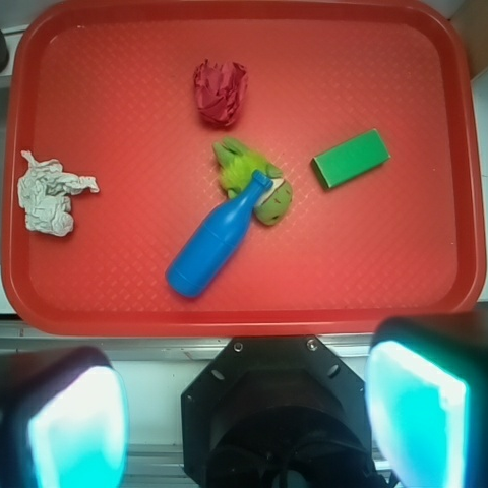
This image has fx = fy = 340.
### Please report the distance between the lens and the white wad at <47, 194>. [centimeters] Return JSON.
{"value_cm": 26.5}

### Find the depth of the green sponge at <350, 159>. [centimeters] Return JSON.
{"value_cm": 27.4}

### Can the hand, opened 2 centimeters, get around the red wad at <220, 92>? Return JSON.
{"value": false}

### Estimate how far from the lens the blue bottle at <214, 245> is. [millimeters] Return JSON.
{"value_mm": 247}

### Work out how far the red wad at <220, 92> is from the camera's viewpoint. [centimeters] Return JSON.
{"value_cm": 25.3}

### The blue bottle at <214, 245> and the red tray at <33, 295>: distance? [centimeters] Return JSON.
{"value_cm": 16.1}

